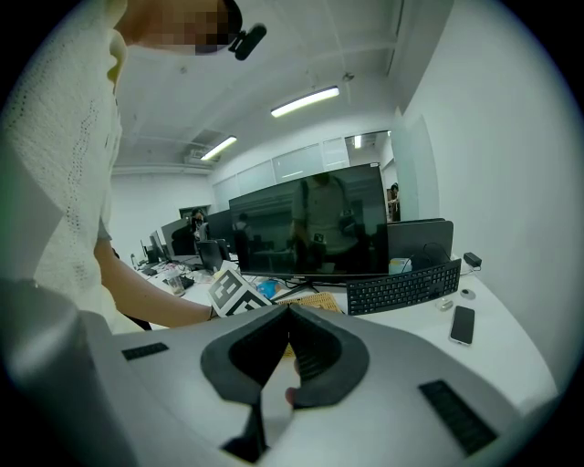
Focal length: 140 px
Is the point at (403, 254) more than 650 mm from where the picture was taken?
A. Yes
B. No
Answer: B. No
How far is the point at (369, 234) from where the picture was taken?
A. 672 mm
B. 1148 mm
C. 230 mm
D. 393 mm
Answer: D. 393 mm
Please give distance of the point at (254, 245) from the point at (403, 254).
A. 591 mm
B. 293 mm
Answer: A. 591 mm
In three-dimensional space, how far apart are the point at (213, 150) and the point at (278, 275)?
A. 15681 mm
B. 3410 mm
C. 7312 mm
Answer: B. 3410 mm
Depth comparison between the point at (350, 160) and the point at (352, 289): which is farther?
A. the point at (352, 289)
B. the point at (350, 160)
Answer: B. the point at (350, 160)
